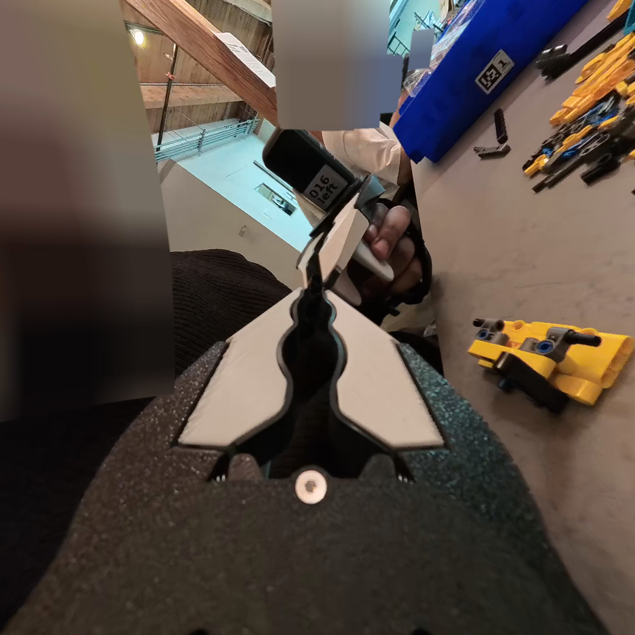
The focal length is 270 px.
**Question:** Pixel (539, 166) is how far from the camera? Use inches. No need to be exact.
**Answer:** 9 in

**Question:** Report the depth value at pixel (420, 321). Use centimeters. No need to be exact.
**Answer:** 27 cm

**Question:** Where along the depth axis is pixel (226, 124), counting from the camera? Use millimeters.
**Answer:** 4950 mm

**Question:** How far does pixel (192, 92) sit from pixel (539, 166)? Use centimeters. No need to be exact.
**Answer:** 536 cm

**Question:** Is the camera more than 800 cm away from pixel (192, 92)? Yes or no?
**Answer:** No

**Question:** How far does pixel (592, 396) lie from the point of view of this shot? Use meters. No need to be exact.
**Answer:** 0.11 m

